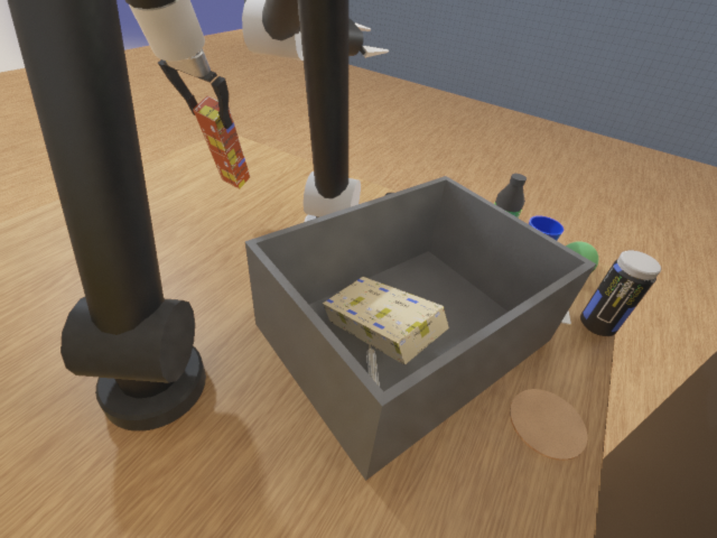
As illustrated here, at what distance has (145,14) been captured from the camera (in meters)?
0.496

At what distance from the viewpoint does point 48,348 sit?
59.7 centimetres

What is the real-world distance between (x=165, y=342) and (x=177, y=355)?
0.044 metres

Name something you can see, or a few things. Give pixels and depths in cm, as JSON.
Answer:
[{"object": "coaster", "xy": [548, 424], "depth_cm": 56.2}, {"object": "box", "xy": [222, 142], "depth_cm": 69.4}, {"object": "jar", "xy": [620, 293], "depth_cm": 64.0}]

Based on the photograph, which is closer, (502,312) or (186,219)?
(502,312)

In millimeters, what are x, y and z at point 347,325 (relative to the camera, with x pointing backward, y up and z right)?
(-619, -87, -16)

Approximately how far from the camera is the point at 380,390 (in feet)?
1.285

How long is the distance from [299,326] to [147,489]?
0.253m

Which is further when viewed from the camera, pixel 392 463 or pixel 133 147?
pixel 392 463

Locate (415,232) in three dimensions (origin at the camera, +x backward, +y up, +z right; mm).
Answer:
(-776, 70, 109)

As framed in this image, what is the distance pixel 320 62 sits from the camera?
555 millimetres

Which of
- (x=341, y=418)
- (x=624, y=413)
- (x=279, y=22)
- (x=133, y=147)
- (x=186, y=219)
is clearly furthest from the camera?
(x=624, y=413)

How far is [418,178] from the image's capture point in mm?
2645

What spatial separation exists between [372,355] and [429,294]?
19.4cm

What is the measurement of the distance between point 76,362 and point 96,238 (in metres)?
0.158

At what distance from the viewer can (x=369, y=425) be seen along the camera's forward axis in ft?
1.380

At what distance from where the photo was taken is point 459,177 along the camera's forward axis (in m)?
2.705

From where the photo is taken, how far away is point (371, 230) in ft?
2.264
